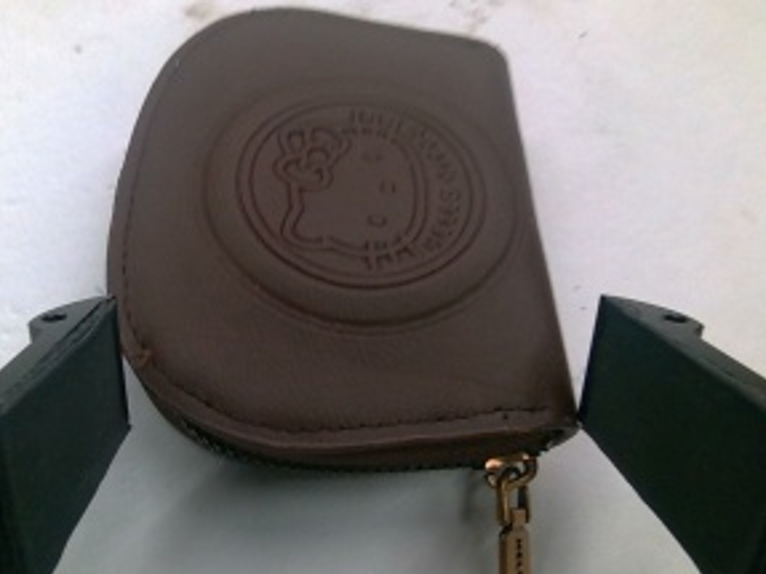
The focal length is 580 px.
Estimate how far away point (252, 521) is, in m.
0.111
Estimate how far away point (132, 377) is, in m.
0.120
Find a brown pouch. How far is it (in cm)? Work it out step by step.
Location: (332, 278)
Edges: (113, 289), (530, 206)
Size in pixels = sqrt((530 - 113)**2 + (289 - 206)**2) = 425 px
True size ~ 8.2 cm
Depth = focal length * true size / size in pixels = 580 * 8.2 / 425 = 11.2 cm
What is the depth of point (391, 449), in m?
0.096
